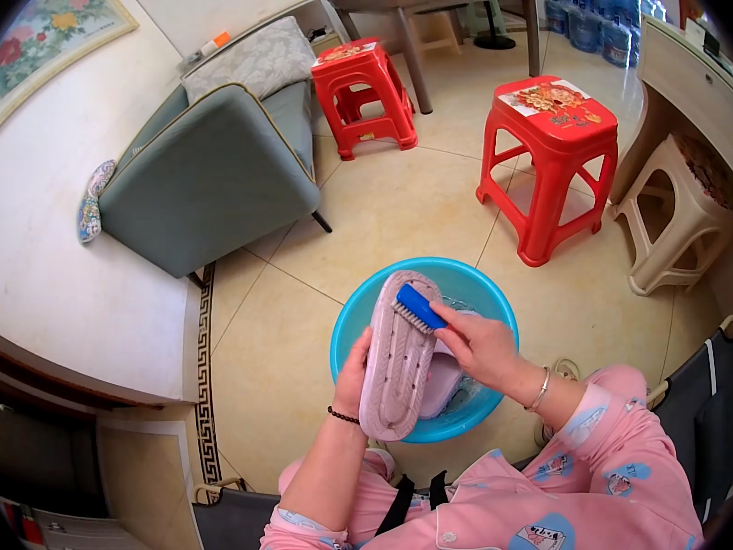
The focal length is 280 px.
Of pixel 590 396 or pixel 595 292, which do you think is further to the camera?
pixel 595 292

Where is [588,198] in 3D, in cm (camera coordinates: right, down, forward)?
(80.9, -27.9, 76.4)

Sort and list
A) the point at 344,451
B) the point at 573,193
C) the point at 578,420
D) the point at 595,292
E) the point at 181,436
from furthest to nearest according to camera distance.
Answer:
1. the point at 181,436
2. the point at 573,193
3. the point at 595,292
4. the point at 344,451
5. the point at 578,420

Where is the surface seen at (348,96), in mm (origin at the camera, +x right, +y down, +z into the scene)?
(-91, -960, 1303)

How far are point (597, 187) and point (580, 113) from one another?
350 millimetres

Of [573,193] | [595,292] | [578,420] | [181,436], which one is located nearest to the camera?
[578,420]

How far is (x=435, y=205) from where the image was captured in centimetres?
102.9

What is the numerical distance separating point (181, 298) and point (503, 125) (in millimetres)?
1440

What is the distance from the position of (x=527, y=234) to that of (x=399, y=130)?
71.4 cm

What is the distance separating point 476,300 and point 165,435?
154.9cm

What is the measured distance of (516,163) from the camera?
38.32 inches

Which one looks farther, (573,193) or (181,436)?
(181,436)

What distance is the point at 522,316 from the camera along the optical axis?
0.754m

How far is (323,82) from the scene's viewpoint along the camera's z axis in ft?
3.202

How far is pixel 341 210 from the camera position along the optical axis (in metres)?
1.184

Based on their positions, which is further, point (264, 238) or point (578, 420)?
point (264, 238)

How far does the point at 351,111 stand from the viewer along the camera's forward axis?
55.55 inches

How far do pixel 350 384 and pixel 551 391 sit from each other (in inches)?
9.70

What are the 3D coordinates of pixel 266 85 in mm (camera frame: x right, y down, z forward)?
(-530, -1020, 1200)

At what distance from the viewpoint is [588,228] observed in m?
0.762

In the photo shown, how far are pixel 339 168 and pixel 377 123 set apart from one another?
318 mm

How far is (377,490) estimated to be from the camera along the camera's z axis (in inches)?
14.24

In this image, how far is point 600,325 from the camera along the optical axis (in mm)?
630
